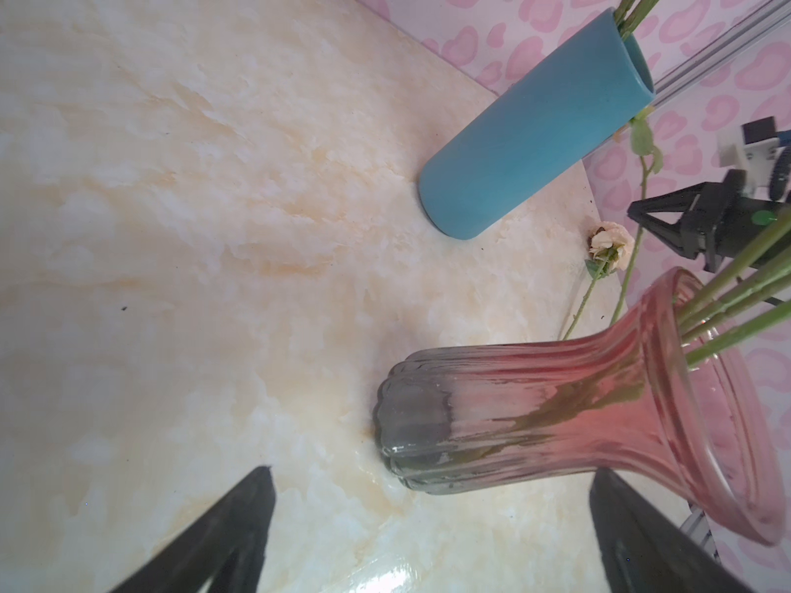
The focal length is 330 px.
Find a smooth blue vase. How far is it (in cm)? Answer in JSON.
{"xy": [581, 93], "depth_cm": 24.7}
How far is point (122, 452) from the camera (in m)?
0.17
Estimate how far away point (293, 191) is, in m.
0.28
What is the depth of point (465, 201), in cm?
34.1
